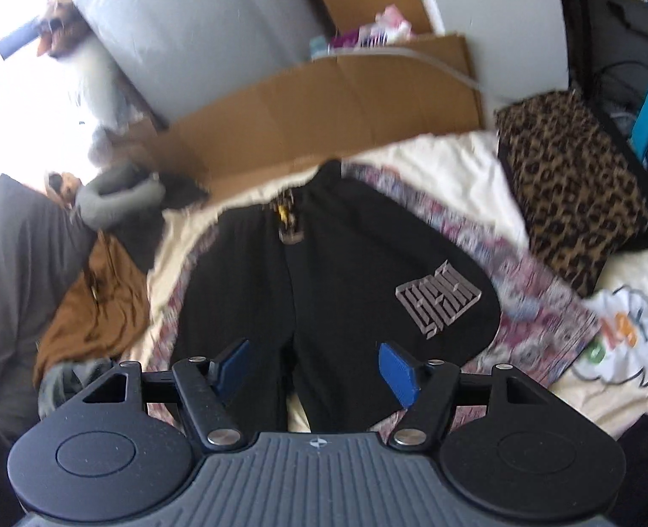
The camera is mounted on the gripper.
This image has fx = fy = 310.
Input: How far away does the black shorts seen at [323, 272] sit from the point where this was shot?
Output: The camera sees the black shorts seen at [323, 272] at a depth of 19.1 inches.
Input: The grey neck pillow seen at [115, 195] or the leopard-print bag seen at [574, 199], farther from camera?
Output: In this photo, of the grey neck pillow seen at [115, 195] and the leopard-print bag seen at [574, 199], the more distant one is the grey neck pillow.
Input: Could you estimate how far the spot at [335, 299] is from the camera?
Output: Seen from the camera, the spot at [335, 299] lies at a depth of 17.6 inches.
